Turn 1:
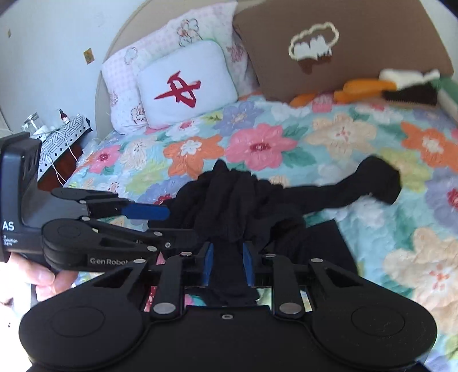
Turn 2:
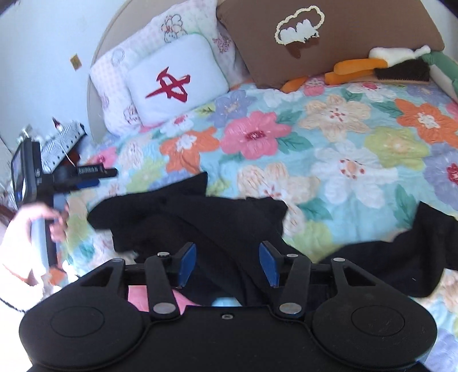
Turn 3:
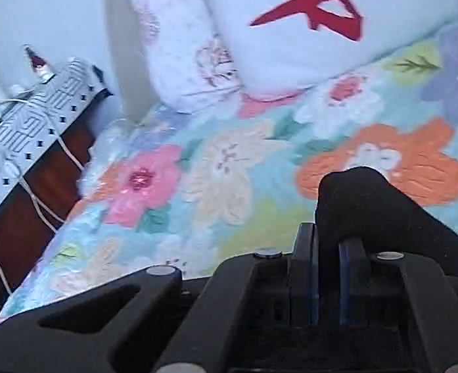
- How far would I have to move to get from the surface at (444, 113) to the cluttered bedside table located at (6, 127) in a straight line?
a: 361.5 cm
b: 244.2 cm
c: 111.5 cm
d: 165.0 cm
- c
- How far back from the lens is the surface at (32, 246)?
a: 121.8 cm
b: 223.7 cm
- a
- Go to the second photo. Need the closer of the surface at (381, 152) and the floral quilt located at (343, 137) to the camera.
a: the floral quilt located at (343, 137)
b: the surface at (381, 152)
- b
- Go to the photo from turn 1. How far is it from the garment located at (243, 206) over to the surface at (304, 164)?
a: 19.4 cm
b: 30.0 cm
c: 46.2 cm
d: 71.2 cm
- a
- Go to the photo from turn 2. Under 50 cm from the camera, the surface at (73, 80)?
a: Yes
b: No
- b
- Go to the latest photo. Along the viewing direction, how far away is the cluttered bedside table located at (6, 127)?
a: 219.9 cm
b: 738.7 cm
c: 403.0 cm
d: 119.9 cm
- d
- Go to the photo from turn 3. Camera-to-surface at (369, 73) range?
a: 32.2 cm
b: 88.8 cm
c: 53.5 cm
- c
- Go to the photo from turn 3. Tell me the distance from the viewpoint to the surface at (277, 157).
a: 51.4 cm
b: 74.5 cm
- a
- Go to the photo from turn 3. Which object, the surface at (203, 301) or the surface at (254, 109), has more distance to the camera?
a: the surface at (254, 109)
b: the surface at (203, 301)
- a
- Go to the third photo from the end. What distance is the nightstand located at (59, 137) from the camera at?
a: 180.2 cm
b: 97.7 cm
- b
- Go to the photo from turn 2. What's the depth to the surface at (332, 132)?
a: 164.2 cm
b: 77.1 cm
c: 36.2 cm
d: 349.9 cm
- c
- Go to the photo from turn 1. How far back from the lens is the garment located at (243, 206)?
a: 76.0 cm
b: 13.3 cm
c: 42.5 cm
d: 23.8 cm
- d
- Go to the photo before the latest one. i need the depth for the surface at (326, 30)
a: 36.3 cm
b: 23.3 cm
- a
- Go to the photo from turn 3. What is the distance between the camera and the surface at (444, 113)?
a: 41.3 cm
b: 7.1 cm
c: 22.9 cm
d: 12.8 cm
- a
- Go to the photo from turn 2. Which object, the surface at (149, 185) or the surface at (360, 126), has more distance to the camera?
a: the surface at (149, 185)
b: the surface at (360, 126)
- a
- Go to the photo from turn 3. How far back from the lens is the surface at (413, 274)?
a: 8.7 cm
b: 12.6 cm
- a
